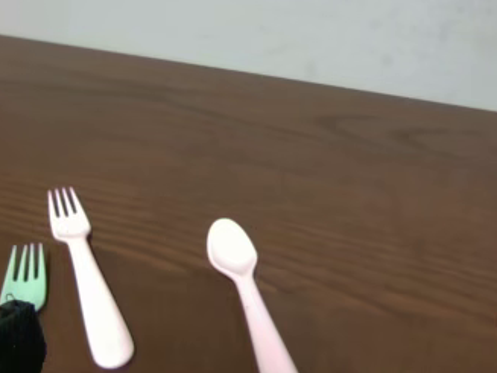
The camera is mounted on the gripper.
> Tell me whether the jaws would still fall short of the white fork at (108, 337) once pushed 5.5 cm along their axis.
yep
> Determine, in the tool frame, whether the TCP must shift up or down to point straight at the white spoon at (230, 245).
down
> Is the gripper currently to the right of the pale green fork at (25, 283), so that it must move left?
yep
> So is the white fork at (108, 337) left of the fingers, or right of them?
left
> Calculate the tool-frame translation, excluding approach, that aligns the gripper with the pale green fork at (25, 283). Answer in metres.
0.150 m left and 0.134 m down
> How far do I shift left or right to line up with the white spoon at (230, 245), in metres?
0.025 m left
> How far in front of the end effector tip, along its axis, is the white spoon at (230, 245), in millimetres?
210 mm
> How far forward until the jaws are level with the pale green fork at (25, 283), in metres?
0.167 m
